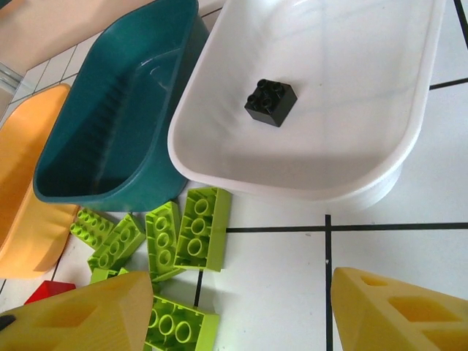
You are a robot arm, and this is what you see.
### Do you know how wide the black brick is?
(1) 17 millimetres (2) 35 millimetres
2

### camera to the white tray distance pls
(1) 321 millimetres (2) 204 millimetres
2

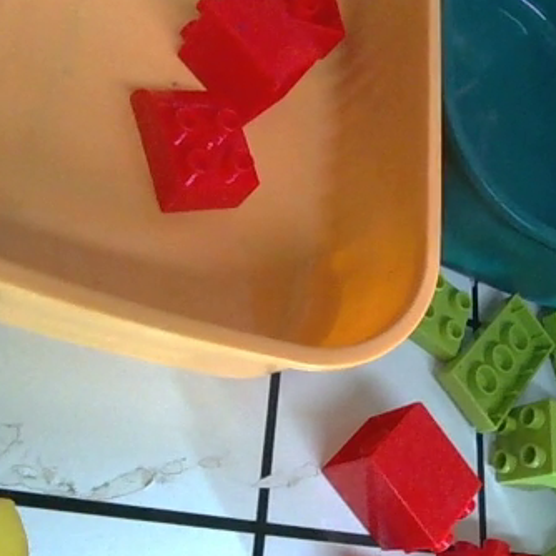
### Do you know how wide one of the red bricks is?
(1) 43 millimetres (2) 77 millimetres
1

### camera to the orange-yellow tray distance pls
(1) 73 millimetres (2) 19 millimetres (3) 37 millimetres (4) 143 millimetres
4

